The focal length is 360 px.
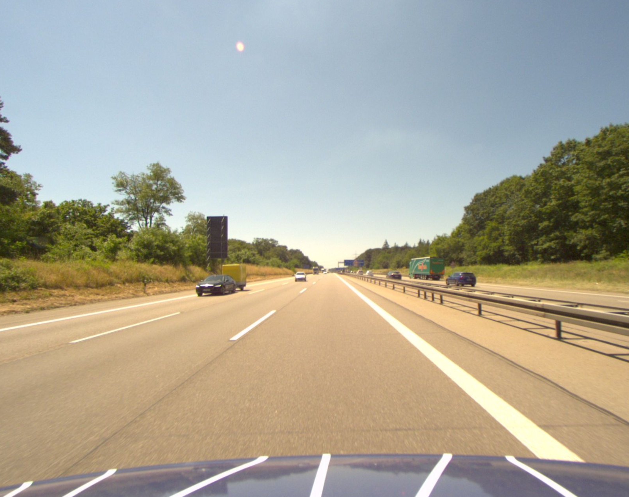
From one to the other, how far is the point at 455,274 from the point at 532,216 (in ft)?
56.6

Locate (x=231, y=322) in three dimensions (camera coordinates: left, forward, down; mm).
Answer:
(2724, 11821, 2491)

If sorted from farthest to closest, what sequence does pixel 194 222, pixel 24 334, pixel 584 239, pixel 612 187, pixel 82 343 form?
pixel 194 222
pixel 584 239
pixel 612 187
pixel 24 334
pixel 82 343

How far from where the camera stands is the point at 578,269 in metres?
38.2

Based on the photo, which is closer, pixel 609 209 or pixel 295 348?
pixel 295 348

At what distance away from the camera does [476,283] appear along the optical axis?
101ft

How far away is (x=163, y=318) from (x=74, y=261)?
21905mm

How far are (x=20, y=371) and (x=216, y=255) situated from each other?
4576 cm

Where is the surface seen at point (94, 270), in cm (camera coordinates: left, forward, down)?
(1542, 2573, 164)

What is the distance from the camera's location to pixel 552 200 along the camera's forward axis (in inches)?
2419

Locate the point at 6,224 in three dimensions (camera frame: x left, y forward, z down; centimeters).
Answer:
(2694, 3262, -194)

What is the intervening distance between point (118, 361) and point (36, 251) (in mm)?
31040

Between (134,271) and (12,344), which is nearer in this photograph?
(12,344)

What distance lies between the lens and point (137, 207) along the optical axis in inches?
2234

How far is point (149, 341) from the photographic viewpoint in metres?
8.96

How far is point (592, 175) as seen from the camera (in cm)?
4840

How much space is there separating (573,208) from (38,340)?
213 feet

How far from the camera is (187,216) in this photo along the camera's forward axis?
203ft

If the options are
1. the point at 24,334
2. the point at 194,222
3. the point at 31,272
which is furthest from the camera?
the point at 194,222

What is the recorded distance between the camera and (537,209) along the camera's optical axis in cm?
6214

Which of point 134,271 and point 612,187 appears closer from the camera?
point 134,271

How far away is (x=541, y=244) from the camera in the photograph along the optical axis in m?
63.5

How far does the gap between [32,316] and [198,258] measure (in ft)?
124
